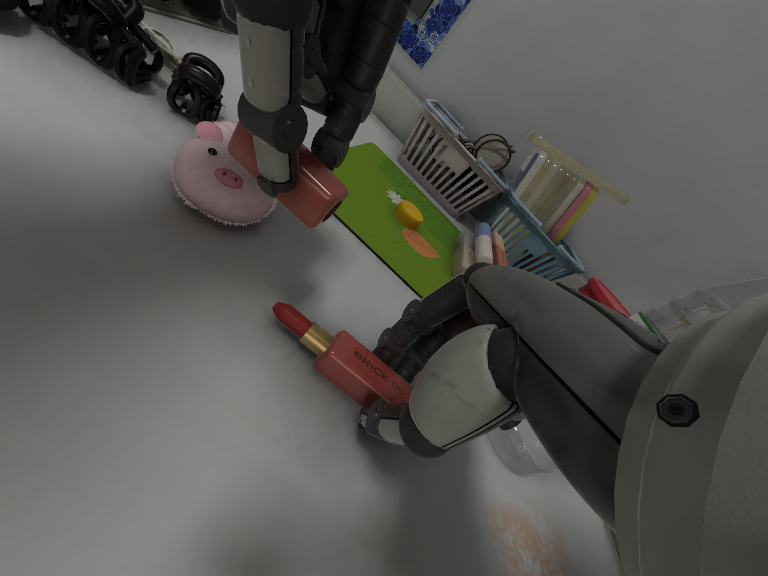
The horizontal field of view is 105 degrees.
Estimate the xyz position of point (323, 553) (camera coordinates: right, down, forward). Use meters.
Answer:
(-0.021, 0.093, 0.103)

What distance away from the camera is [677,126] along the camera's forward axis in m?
0.396

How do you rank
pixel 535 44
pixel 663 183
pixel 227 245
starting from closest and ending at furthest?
pixel 227 245
pixel 535 44
pixel 663 183

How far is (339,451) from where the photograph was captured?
0.417 feet

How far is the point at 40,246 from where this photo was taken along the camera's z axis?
0.331ft

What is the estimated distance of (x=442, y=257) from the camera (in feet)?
1.040

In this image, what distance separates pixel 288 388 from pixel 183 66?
0.605 ft

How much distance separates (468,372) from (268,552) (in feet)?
0.288

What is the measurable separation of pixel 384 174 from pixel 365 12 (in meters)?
0.246

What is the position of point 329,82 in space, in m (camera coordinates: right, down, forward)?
(-0.020, -0.077, 0.111)

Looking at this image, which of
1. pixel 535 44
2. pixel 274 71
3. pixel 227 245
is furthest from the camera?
pixel 535 44

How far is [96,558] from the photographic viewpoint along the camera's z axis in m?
0.073

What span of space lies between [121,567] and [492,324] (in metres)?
0.114

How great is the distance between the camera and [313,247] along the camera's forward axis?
193 millimetres

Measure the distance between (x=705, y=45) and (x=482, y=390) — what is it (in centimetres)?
55.7

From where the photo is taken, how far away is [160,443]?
0.092m

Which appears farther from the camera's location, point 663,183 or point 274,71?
point 663,183

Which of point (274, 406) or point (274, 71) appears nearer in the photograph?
point (274, 71)

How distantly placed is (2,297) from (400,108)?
494 millimetres

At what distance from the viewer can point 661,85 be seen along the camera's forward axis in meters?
0.381

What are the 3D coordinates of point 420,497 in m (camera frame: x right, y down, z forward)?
(0.017, 0.099, 0.140)

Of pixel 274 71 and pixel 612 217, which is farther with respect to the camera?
pixel 612 217

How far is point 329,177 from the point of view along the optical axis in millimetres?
113
